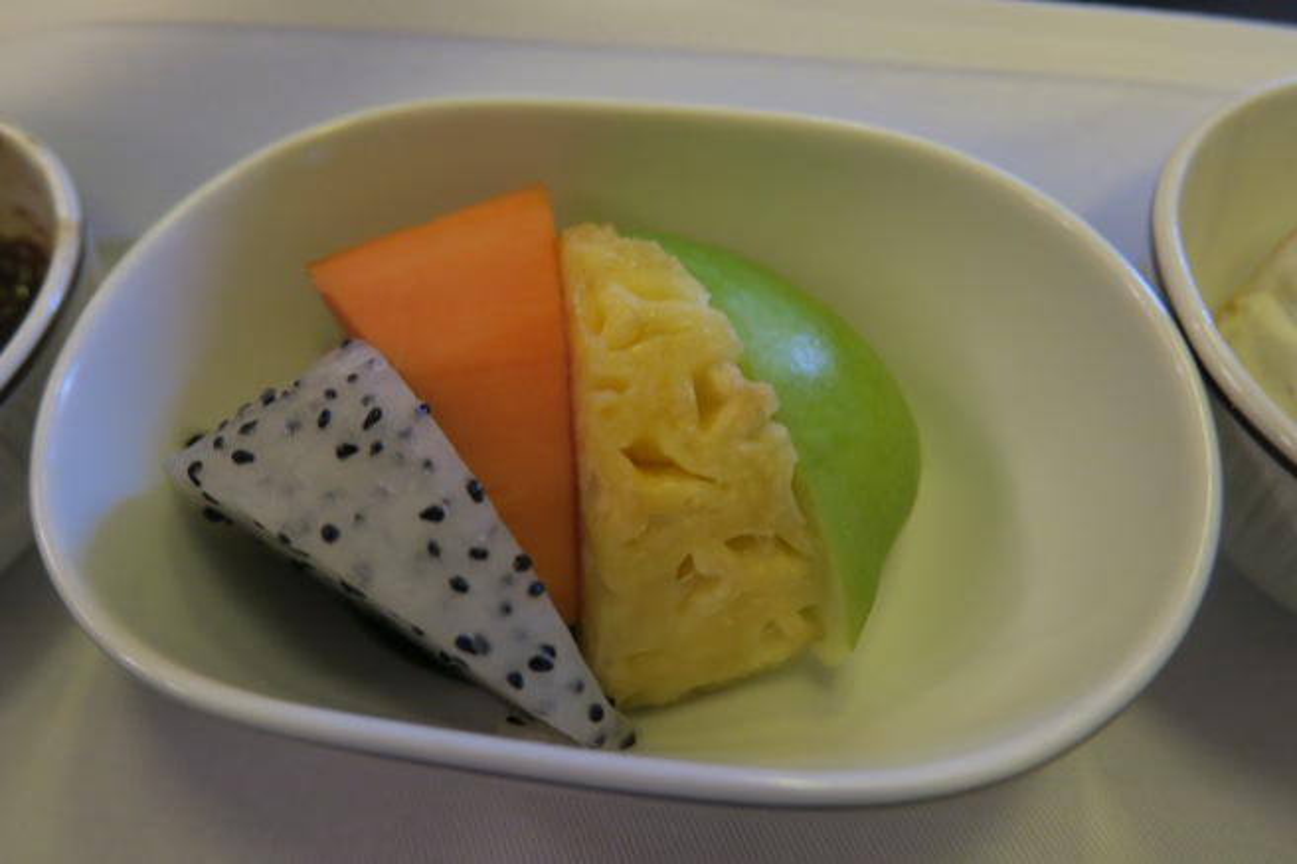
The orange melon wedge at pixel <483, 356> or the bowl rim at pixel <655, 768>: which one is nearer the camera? The bowl rim is closer to the camera.
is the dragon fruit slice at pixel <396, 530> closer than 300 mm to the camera yes
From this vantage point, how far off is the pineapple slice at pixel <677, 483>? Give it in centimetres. The camera is 19.2 cm from the pineapple slice at pixel <677, 483>.
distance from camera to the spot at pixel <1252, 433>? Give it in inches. Estimated at 7.7 in.
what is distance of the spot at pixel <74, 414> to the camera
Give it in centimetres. Estimated at 19.2 cm.
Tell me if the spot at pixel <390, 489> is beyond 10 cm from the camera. yes
